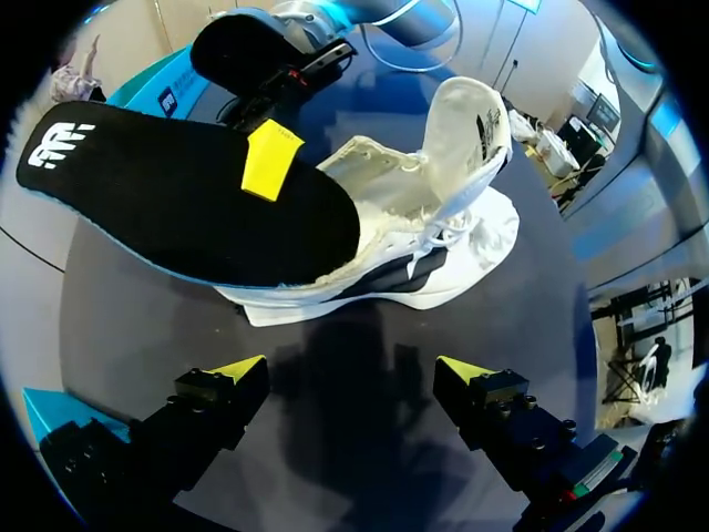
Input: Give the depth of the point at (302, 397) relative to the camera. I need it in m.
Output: 0.182
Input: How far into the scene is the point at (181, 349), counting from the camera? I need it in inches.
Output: 7.3
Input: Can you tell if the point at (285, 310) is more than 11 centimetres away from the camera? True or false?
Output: True.
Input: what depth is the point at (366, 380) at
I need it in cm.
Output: 18.9
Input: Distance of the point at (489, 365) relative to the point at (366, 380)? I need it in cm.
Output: 12.6
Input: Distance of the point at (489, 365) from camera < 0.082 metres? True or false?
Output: False.
